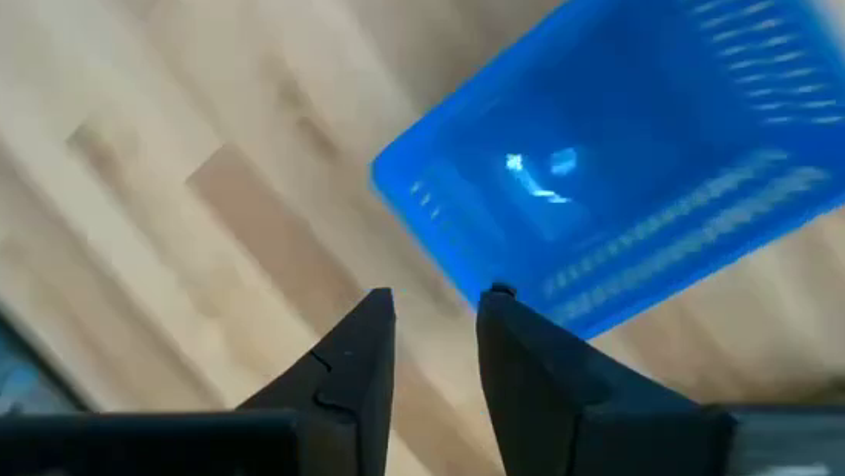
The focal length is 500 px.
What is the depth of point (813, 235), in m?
0.236
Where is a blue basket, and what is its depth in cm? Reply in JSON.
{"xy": [655, 135], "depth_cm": 23.2}
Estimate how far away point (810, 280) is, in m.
0.242
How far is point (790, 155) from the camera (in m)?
0.211
